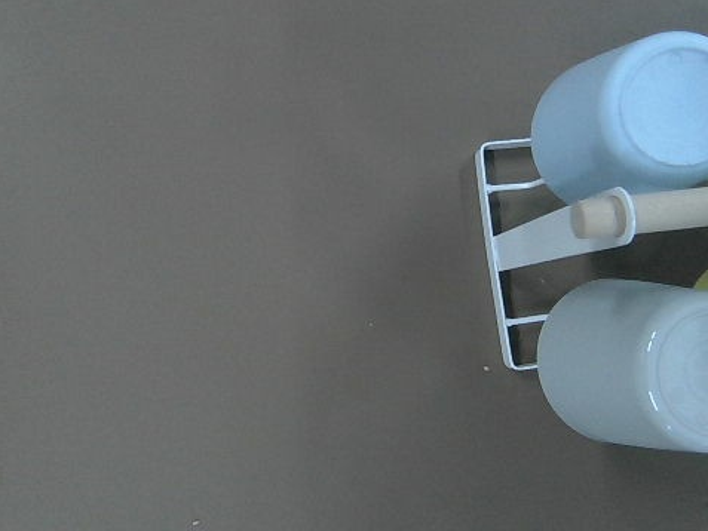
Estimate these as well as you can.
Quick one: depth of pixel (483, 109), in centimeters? 41.3
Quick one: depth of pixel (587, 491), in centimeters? 39.7
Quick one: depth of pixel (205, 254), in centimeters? 39.8
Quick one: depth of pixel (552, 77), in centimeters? 41.6
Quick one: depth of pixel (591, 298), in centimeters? 30.2
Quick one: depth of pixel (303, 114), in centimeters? 40.7
